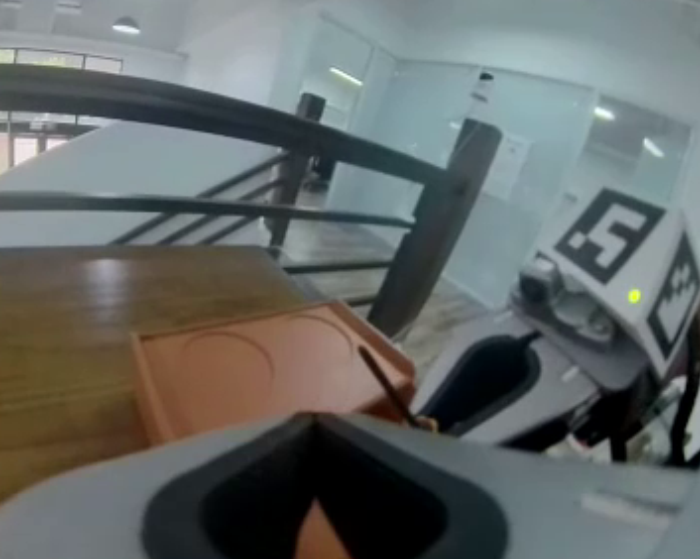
Would you say the spot at pixel (562, 141) sits under 5 ft away from the camera? no
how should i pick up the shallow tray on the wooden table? grip it by the raised rim and keep it level
Find the depth of the dark metal railing at (246, 131). The dark metal railing at (246, 131) sits about 2 ft away.
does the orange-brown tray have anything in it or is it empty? looks empty
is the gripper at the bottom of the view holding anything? no, it doesn't look like there's anything held between its fingers.
